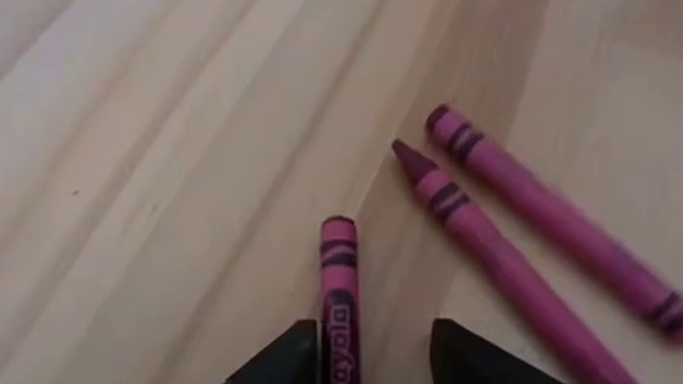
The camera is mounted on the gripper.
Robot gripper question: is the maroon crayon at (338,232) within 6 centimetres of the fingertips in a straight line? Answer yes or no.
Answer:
Yes.
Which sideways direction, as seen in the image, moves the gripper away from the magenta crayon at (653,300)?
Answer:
Left.
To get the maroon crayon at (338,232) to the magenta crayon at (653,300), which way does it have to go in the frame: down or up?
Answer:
Down.
